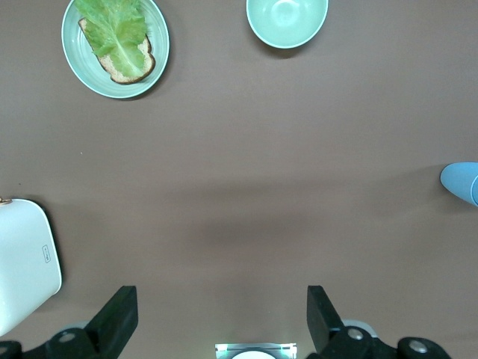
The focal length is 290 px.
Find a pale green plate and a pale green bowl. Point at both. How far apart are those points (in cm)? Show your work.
Pale green plate: at (84, 63), depth ≈ 54.6 cm
Pale green bowl: at (284, 24), depth ≈ 51.8 cm
Difference in the image plane ≈ 38.2 cm
Depth difference = 54.6 - 51.8 = 2.8 cm
Straight-line distance = √(difference in the image plane² + depth difference²) = √(38.2² + 2.8²) = 38.3 cm
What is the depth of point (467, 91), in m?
0.54
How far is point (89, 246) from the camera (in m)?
0.65
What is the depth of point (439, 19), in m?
0.52
